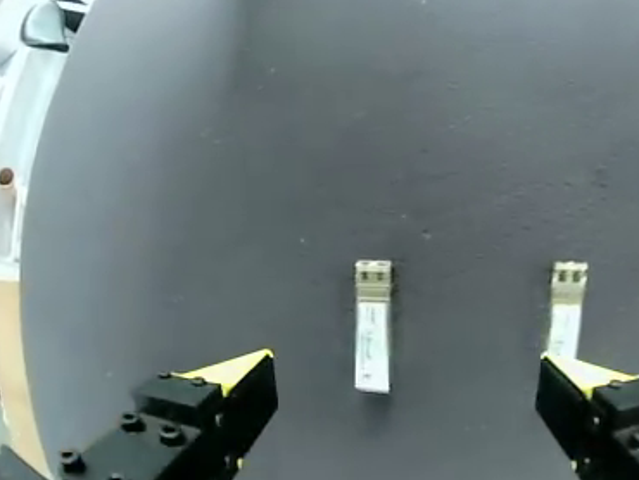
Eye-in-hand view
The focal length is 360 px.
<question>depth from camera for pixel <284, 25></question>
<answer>Roughly 18.8 cm.</answer>
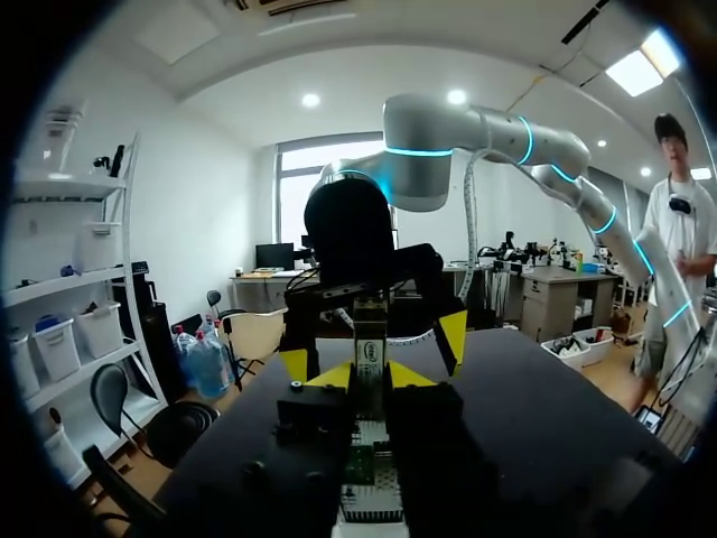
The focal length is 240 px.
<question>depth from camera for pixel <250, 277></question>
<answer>Roughly 241.4 cm.</answer>
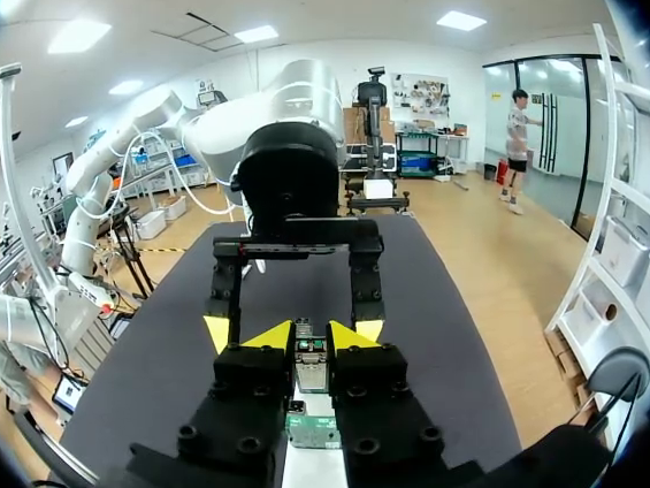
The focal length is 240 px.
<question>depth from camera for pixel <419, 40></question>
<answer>Roughly 272.6 cm.</answer>
